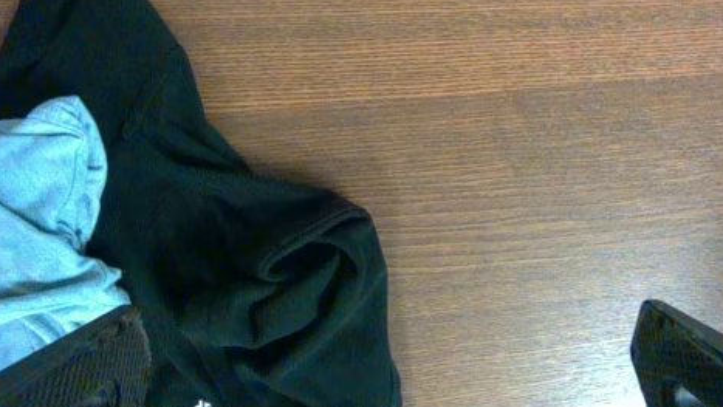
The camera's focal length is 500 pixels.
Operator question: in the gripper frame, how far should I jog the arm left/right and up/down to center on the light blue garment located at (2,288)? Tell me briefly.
Go 0.186 metres to the left and 0.090 metres down.

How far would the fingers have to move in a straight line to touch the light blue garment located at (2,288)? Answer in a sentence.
The light blue garment located at (2,288) sits 0.235 metres from the gripper's fingertips.

